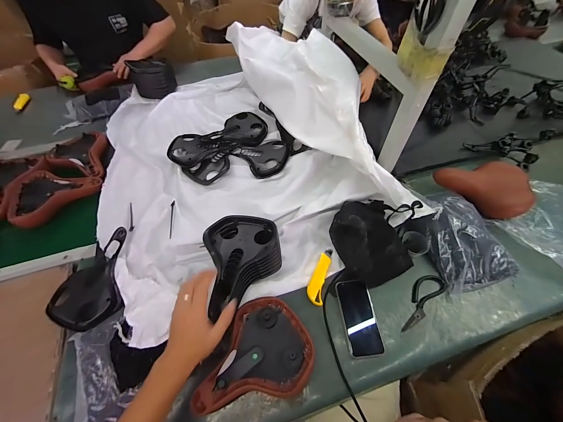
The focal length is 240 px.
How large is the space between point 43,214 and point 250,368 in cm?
77.8

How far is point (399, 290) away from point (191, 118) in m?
0.932

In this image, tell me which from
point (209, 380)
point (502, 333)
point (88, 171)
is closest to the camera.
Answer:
point (209, 380)

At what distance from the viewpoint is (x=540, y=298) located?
602 mm

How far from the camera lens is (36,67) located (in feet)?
4.118

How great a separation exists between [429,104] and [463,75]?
10.70 inches

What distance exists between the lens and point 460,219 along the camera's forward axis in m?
0.633

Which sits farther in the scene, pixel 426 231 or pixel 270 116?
pixel 270 116

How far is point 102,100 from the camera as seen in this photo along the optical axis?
1.051 meters

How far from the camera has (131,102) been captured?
100.5cm

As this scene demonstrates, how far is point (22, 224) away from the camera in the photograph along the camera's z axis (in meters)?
0.717

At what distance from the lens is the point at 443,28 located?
46.9 cm

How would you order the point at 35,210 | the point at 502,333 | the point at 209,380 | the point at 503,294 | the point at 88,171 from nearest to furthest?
the point at 209,380 < the point at 502,333 < the point at 503,294 < the point at 35,210 < the point at 88,171

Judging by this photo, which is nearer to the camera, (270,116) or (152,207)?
(152,207)

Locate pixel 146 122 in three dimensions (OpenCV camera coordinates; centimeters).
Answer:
(-53.3, -34.9, 94.3)

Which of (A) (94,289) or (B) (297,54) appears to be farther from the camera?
(B) (297,54)

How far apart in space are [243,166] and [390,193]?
46.1 cm

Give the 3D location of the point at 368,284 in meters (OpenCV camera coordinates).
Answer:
(0.214, 0.181, 0.590)

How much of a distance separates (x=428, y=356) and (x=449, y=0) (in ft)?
2.344

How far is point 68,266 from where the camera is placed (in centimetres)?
66.3

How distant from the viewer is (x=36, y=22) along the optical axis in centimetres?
117.5

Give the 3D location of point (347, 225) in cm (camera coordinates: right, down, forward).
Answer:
(16.8, 3.7, 60.9)

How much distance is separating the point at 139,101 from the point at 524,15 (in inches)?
81.92
